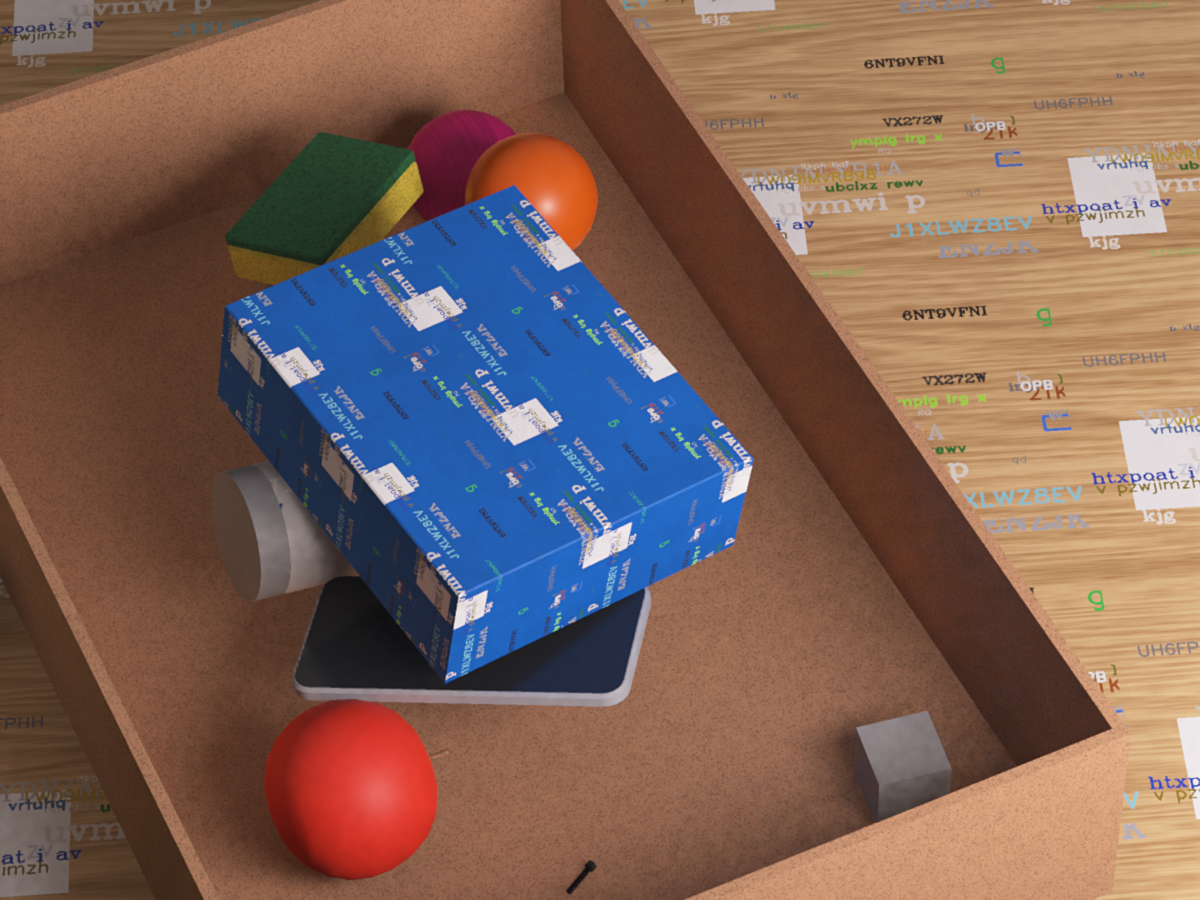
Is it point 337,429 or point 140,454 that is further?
point 140,454

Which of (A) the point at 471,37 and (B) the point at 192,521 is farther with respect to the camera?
(A) the point at 471,37

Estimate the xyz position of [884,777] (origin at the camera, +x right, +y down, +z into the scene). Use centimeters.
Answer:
(13.1, 15.1, 189.9)

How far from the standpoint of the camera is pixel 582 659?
188.2 centimetres

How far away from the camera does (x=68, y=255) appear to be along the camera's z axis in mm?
2178

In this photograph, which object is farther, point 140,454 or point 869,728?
point 140,454

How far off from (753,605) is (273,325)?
28.6 cm

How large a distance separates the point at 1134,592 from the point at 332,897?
0.42 meters

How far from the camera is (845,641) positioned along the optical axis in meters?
2.00

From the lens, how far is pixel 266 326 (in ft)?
6.23

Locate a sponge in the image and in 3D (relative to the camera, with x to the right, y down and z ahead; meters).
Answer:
(324, 207), at (-0.138, -0.122, 2.062)

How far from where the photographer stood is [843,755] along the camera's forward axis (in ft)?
6.40

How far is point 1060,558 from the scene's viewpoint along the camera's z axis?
2032 mm

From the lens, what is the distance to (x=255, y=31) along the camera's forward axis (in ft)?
6.97

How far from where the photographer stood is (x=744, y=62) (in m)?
2.27

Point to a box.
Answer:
[481,430]

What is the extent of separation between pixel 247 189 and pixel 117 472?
7.91 inches

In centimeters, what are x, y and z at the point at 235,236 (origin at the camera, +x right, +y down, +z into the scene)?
(-18.2, -10.7, 205.7)

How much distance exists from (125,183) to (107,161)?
0.02 metres
